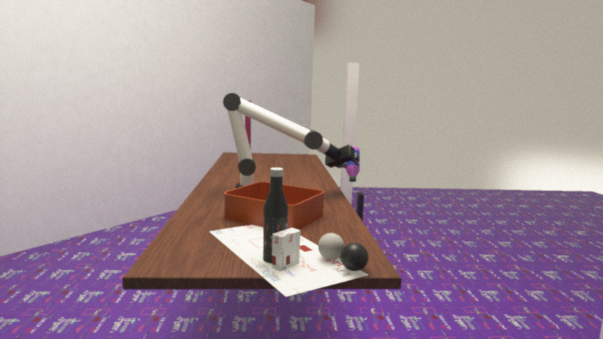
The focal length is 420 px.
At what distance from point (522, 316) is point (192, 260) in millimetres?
2243

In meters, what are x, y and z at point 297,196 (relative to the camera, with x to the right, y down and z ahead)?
(-0.013, 0.097, 1.501)

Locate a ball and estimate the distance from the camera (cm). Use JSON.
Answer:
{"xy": [330, 246], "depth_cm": 103.5}

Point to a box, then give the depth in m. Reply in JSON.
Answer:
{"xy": [285, 249], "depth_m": 0.993}

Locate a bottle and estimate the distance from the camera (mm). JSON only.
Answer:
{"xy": [274, 212], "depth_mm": 1010}

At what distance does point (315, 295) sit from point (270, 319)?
1.326ft

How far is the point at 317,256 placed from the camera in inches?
42.80

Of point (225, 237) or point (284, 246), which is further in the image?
point (225, 237)

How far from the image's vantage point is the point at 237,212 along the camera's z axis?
1.343m

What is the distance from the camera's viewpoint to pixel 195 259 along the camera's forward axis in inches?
41.17

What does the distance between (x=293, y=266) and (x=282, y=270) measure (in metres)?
0.037

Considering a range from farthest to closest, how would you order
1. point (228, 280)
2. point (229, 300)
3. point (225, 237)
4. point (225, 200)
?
point (229, 300) → point (225, 200) → point (225, 237) → point (228, 280)

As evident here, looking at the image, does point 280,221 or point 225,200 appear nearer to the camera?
point 280,221

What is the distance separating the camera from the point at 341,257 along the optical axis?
996 millimetres

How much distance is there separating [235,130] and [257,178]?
416 millimetres

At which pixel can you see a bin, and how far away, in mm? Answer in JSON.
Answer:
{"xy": [255, 207], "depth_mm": 1308}

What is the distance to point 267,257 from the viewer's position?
103.5 cm

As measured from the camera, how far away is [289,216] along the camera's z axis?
1259 millimetres

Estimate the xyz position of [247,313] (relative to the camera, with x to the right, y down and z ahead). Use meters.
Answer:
(-0.311, 0.830, 2.426)

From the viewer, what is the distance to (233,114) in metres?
1.649

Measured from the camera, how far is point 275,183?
101.2 centimetres
